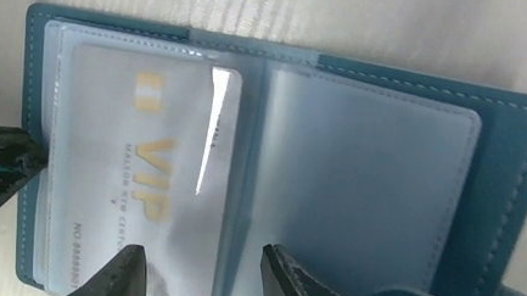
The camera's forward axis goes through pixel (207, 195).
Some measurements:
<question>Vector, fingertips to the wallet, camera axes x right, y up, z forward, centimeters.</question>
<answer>(1.0, 3.1, 0.0)</answer>
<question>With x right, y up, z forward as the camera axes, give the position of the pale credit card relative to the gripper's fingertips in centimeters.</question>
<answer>(-1.8, 3.6, 1.1)</answer>
